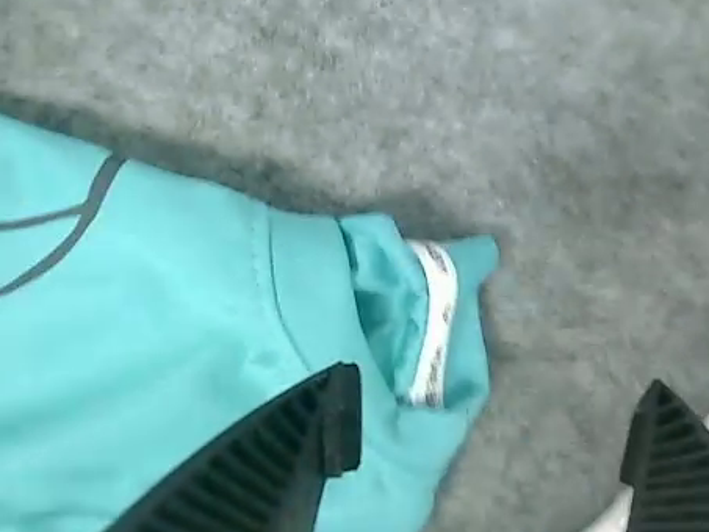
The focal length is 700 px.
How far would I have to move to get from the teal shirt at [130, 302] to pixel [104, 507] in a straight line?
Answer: around 58 millimetres
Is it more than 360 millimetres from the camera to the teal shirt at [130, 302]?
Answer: no
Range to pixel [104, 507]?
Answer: around 201 millimetres
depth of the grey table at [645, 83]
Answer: around 191 millimetres
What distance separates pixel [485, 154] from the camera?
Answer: around 196 millimetres
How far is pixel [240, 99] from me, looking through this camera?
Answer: around 193 millimetres
